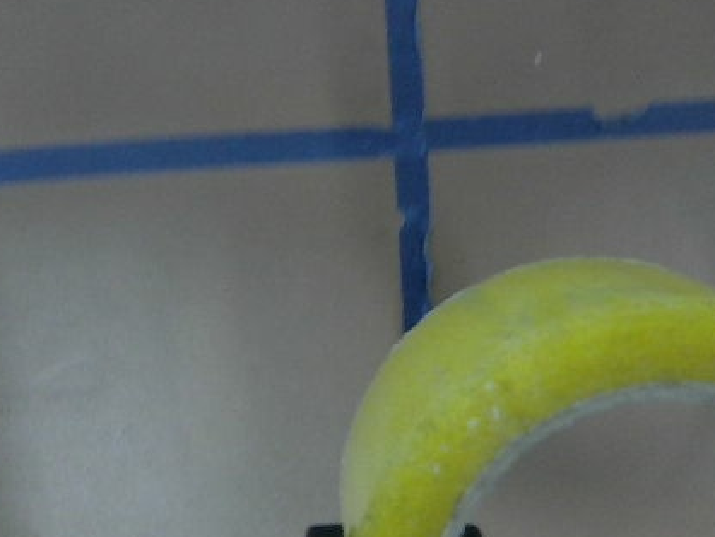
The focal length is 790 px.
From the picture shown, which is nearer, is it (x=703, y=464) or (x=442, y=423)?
(x=442, y=423)

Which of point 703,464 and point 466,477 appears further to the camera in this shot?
point 703,464

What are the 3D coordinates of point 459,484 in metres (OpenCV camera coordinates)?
(0.017, 0.036, 0.132)

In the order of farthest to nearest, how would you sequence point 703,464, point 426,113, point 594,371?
point 703,464, point 426,113, point 594,371

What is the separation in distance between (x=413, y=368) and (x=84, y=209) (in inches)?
4.51

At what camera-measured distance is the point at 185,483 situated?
237 mm

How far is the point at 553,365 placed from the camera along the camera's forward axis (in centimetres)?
13.0

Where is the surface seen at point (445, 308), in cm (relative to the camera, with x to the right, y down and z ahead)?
(2.1, 1.0, 18.9)

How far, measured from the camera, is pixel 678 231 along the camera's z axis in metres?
0.239

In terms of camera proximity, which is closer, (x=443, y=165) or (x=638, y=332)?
(x=638, y=332)

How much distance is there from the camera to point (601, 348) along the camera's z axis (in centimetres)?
13.0

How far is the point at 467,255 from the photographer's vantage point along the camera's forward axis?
0.769 ft

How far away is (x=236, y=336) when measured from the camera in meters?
0.232

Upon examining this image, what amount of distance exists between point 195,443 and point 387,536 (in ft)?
0.382

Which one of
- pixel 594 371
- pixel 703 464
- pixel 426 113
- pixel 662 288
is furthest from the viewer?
pixel 703 464

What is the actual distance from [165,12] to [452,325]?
122 mm

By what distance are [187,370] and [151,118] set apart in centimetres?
7.3

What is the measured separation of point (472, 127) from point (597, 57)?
41 mm

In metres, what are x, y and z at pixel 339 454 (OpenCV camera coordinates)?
(-0.005, 0.056, 0.239)

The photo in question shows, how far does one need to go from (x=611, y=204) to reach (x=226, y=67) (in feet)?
0.386

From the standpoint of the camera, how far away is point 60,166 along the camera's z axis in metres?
0.222

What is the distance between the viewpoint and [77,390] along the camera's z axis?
9.09 inches

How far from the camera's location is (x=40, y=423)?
231mm
